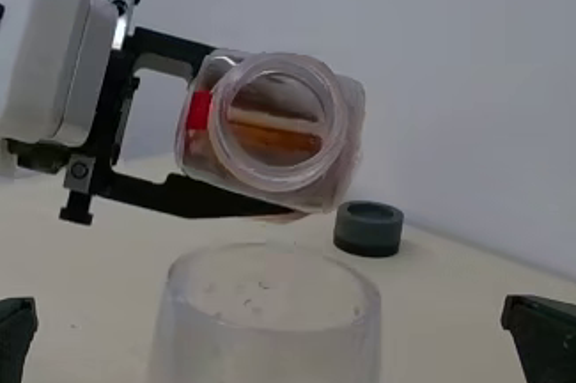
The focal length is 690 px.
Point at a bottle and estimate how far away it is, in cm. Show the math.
Location: (270, 128)
Endpoints: (186, 98), (359, 150)
Span in pixels = sqrt((359 - 186)**2 + (150 - 98)**2) = 181 px
True span ~ 5.6 cm
Distance = focal length * true span / span in pixels = 690 * 5.6 / 181 = 21.3 cm
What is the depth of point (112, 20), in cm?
20.8
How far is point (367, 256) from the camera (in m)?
0.666
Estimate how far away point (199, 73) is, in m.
0.220
